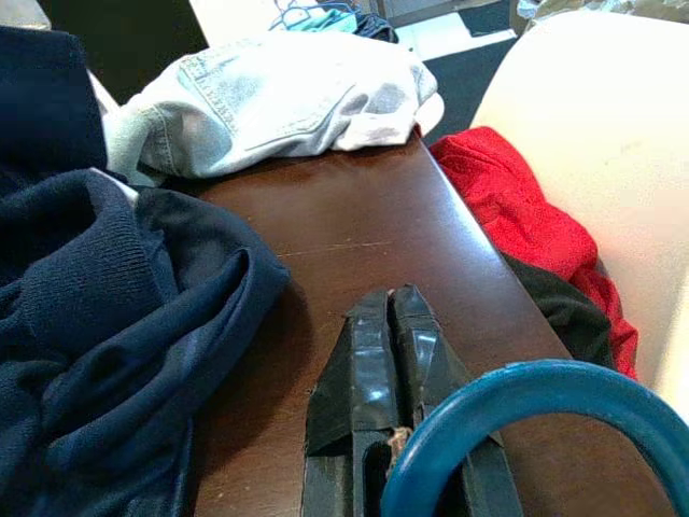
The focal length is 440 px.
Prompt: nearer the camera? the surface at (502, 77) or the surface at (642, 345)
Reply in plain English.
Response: The surface at (642, 345) is closer to the camera.

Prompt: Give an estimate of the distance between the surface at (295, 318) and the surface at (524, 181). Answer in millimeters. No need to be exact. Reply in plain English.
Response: Looks like 214 millimeters.

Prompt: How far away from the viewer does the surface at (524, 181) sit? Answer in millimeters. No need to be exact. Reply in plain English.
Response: It's 314 millimeters away.

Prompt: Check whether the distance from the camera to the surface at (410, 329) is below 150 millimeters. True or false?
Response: true

